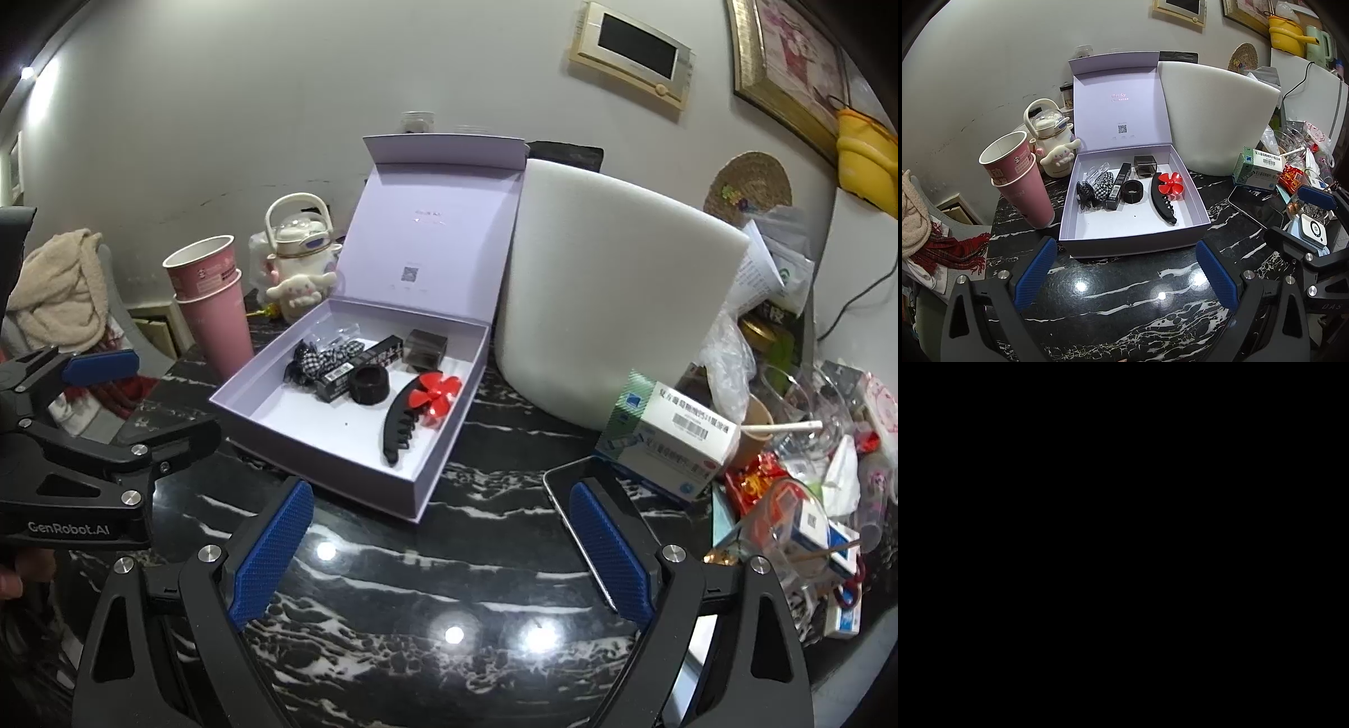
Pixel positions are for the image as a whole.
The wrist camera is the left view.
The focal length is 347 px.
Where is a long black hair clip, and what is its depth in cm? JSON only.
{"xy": [398, 426], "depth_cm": 31.9}
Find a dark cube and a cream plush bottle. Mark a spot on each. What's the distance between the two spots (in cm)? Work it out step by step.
Dark cube: at (425, 348), depth ~ 38.9 cm
Cream plush bottle: at (298, 252), depth ~ 40.2 cm
Gap across the image ~ 21.5 cm
Depth gap = 40.2 - 38.9 = 1.3 cm
Straight-line distance = sqrt(gap across the image**2 + depth gap**2) = sqrt(21.5**2 + 1.3**2) = 21.5 cm
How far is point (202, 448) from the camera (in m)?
0.12
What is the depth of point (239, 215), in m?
0.63
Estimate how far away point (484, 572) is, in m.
0.23
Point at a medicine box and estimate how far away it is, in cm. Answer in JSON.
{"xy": [668, 436], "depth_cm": 24.5}
